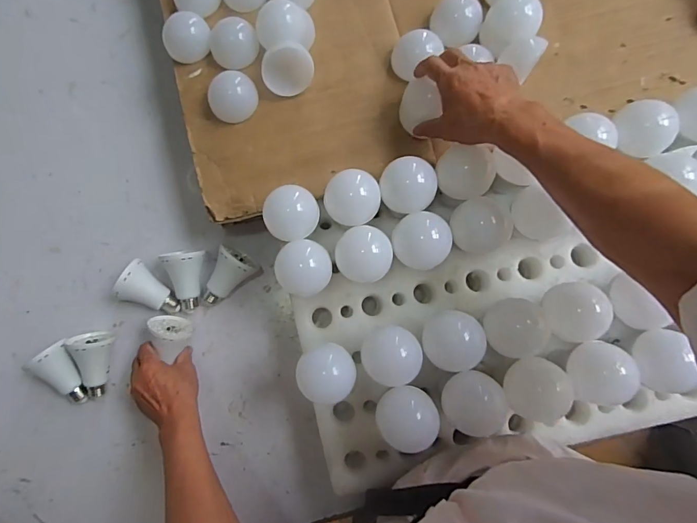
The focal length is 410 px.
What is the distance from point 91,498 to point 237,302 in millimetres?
338

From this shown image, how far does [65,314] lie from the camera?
590mm

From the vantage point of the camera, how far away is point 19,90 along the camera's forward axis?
24.39 inches

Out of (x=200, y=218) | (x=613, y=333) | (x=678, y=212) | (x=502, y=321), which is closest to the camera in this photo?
(x=678, y=212)

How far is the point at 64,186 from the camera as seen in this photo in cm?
60.9

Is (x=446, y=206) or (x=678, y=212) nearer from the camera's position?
(x=678, y=212)

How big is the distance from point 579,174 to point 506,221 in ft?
0.322

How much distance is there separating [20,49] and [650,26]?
3.133 feet

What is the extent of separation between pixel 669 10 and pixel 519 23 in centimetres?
23.2

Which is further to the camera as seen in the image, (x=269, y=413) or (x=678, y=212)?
(x=269, y=413)

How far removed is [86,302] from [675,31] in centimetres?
91.1

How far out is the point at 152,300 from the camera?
564 millimetres

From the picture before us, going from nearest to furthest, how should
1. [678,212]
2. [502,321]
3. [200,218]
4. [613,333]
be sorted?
[678,212], [502,321], [613,333], [200,218]

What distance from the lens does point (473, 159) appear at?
0.485m

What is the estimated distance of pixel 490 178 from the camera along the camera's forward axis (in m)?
0.499

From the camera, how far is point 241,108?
53.6 centimetres

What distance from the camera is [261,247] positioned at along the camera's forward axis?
62.6 cm

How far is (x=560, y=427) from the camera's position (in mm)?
540

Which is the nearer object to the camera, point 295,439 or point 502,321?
point 502,321

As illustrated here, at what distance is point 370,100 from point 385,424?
40.3 cm

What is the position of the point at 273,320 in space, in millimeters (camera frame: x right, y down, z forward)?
(-114, 88, 606)

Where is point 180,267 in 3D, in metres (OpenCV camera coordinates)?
(-0.240, 0.009, 0.564)

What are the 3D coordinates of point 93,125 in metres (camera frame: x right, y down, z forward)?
(-0.414, -0.220, 0.624)
